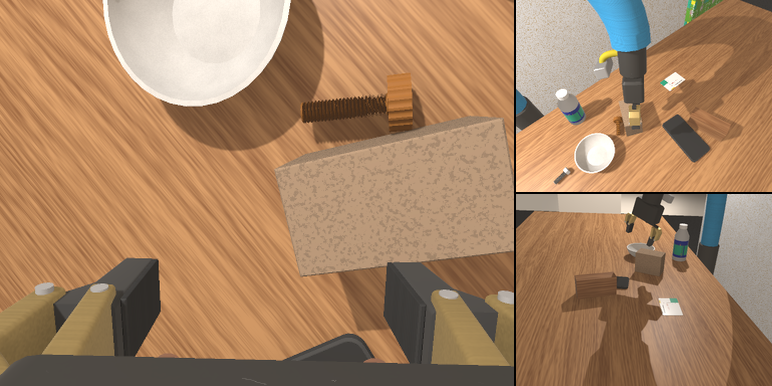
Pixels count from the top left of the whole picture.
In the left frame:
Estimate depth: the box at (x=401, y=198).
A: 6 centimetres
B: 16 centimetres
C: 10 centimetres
B
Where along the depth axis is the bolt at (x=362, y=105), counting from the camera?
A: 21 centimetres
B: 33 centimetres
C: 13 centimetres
A
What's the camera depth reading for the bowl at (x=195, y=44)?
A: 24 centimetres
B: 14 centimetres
A
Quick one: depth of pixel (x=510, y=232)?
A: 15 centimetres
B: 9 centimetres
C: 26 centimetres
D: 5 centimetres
A
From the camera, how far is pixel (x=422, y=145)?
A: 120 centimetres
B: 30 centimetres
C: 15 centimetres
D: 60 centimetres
C
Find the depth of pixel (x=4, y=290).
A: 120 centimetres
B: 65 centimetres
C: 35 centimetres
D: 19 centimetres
C
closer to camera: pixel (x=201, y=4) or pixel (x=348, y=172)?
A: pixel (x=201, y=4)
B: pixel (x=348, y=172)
B
